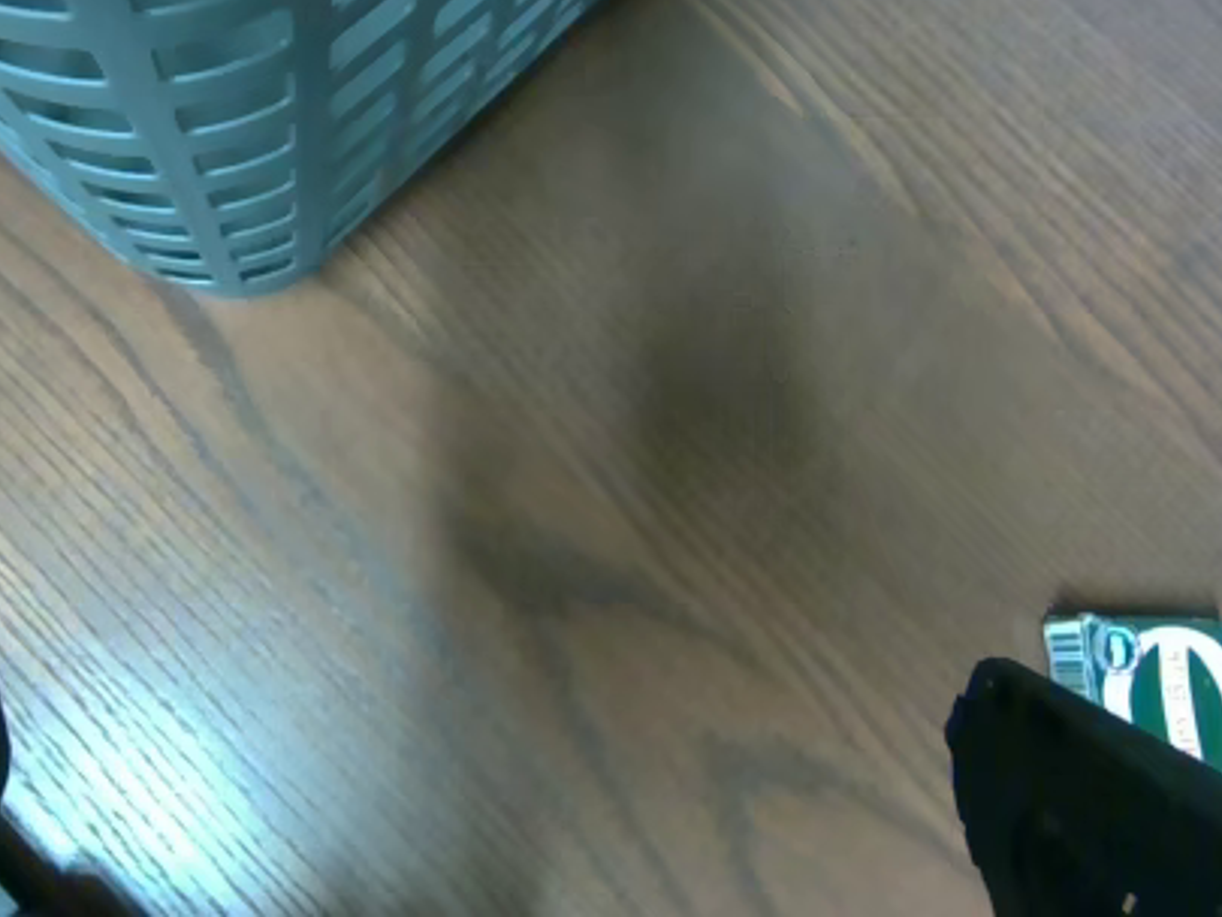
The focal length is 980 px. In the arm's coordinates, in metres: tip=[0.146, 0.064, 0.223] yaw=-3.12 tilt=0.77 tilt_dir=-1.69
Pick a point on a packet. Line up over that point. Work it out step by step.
Packet: pixel (1166, 671)
Going straight down, the gripper lands at: (370, 696)
Gap right in the picture ≈ 0.266 m
Gap up in the picture ≈ 0.009 m
Picture right, in the arm's axes = (cos(yaw), sin(yaw)) = (cos(-3.12), sin(-3.12)) = (-1.000, -0.022)
Picture up, in the arm's axes = (-sin(yaw), cos(yaw)) = (0.022, -1.000)
Move = gap right × picture right + gap up × picture up = 0.266 × (-1.000, -0.022) + 0.009 × (0.022, -1.000) = (-0.266, -0.015) m
Goal = tip + move = (0.146, 0.064) + (-0.266, -0.015) = (-0.120, 0.049) m
Distance to move = √((-0.266)² + (-0.015)²) = 0.266 m
Lined up to begin with (within 0.02 m)? 0.266 ≥ 0.02, so no
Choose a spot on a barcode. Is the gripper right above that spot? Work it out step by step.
Barcode: pixel (1063, 634)
Going straight down, the gripper lands at: (370, 696)
Gap right in the picture ≈ 0.239 m
Gap up in the picture ≈ 0.022 m
Picture right, in the arm's axes = (cos(yaw), sin(yaw)) = (cos(-3.12), sin(-3.12)) = (-1.000, -0.022)
Picture up, in the arm's axes = (-sin(yaw), cos(yaw)) = (0.022, -1.000)
Move = gap right × picture right + gap up × picture up = 0.239 × (-1.000, -0.022) + 0.022 × (0.022, -1.000) = (-0.239, -0.027) m
Goal = tip + move = (0.146, 0.064) + (-0.239, -0.027) = (-0.093, 0.037) m
Distance to move = √((-0.239)² + (-0.027)²) = 0.241 m
Lined up (within 0.02 m)? 0.241 ≥ 0.02, so no
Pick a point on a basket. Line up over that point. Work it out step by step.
Basket: pixel (218, 13)
Going straight down, the gripper lands at: (370, 696)
Gap right in the picture ≈ -0.037 m
Gap up in the picture ≈ 0.110 m
Picture right, in the arm's axes = (cos(yaw), sin(yaw)) = (cos(-3.12), sin(-3.12)) = (-1.000, -0.022)
Picture up, in the arm's axes = (-sin(yaw), cos(yaw)) = (0.022, -1.000)
Move = gap right × picture right + gap up × picture up = -0.037 × (-1.000, -0.022) + 0.110 × (0.022, -1.000) = (0.039, -0.109) m
Goal = tip + move = (0.146, 0.064) + (0.039, -0.109) = (0.185, -0.045) m
Distance to move = √(0.039² + (-0.109)²) = 0.116 m
Lined up to begin with (within 0.02 m)? 0.116 ≥ 0.02, so no
